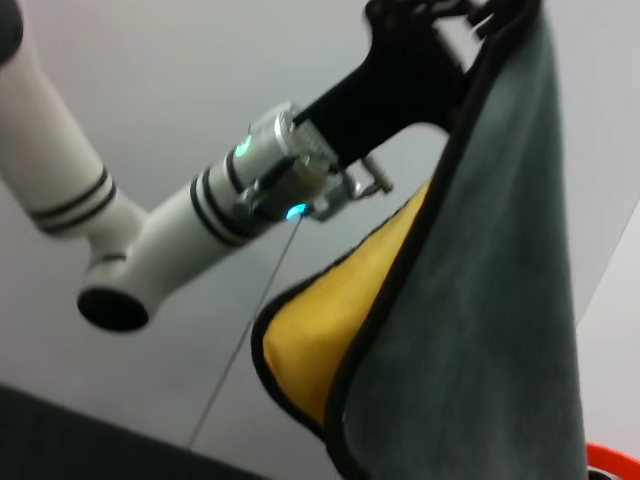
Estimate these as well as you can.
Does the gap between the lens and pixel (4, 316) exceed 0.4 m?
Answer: Yes
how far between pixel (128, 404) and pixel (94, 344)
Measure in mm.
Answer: 77 mm
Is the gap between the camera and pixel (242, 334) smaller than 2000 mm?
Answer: Yes
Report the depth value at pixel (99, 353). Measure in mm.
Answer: 654 mm
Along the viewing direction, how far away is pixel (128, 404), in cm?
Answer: 66.8 cm
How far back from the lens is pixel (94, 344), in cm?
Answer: 65.2 cm
